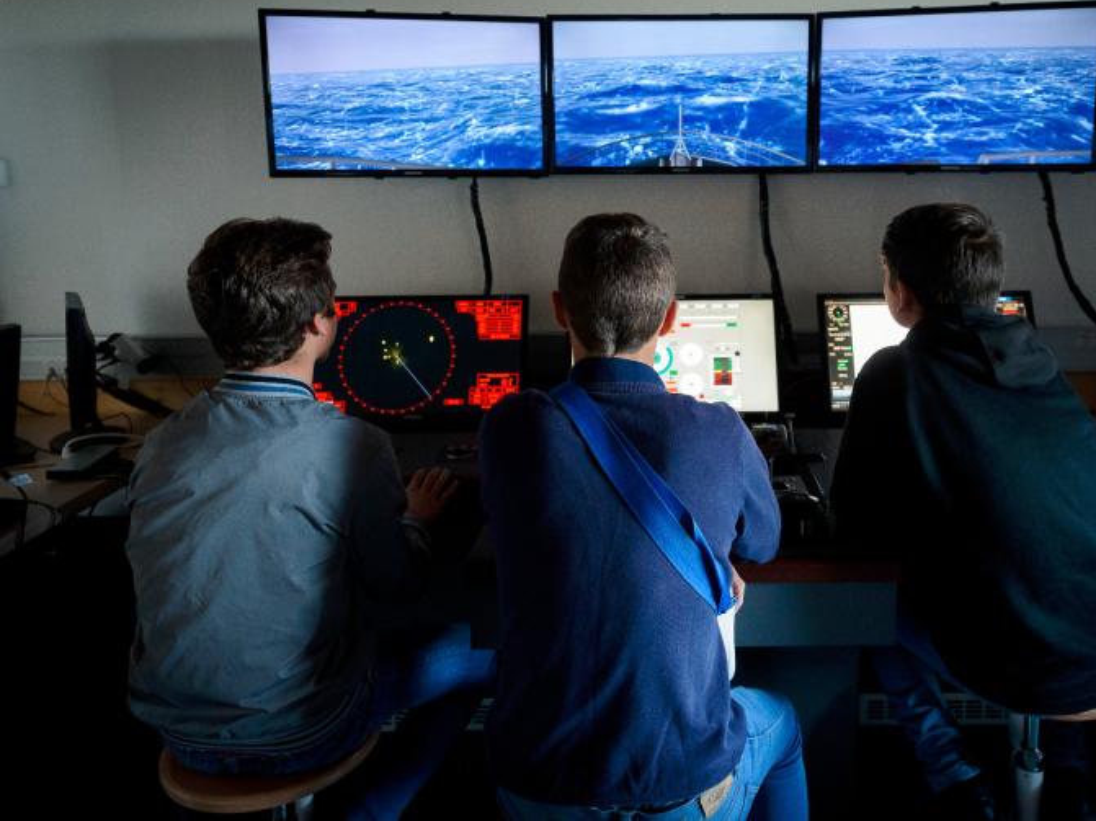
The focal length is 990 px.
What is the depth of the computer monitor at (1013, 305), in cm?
247.3
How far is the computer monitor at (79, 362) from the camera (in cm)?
226.0
